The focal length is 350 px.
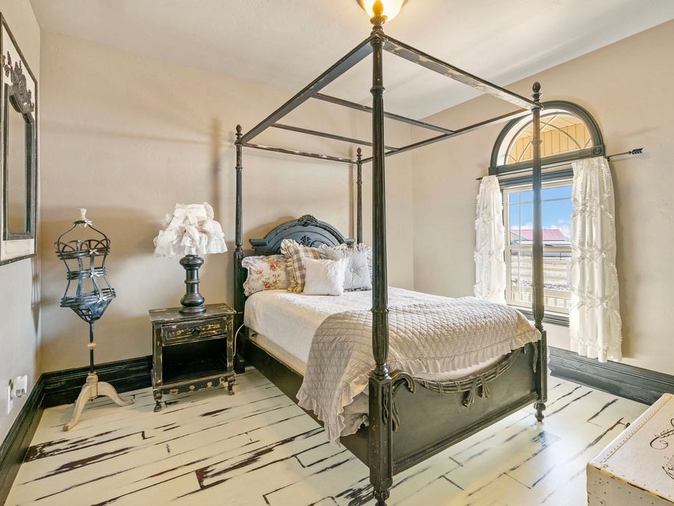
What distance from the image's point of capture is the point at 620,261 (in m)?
2.73

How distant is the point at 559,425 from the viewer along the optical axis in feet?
7.32

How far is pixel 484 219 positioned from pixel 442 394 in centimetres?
237

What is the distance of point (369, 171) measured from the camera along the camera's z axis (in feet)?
13.9

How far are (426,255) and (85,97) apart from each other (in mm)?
3726

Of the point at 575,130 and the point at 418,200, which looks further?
the point at 418,200

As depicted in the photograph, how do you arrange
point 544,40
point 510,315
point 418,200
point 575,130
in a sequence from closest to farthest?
point 510,315, point 544,40, point 575,130, point 418,200

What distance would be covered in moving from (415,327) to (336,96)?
9.65ft

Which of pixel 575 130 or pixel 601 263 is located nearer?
pixel 601 263

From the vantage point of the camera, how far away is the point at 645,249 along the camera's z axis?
2.59m

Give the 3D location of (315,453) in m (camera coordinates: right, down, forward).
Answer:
(-0.12, 1.15, 2.01)

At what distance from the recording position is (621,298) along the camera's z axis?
8.93ft

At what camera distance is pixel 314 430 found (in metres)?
2.25

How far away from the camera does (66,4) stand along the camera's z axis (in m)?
2.36

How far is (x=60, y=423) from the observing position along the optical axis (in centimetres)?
238

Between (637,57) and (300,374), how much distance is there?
3409 millimetres

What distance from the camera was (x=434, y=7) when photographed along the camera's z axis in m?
2.30

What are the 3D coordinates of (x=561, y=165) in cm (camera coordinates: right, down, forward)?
(204, -79, 309)

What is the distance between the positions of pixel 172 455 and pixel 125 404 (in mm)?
893

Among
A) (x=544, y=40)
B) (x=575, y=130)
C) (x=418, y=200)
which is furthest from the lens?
(x=418, y=200)

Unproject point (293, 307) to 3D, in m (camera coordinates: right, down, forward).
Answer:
(-0.29, 0.37, 2.38)

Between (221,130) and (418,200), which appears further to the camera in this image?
(418,200)

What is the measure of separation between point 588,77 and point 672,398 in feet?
8.38
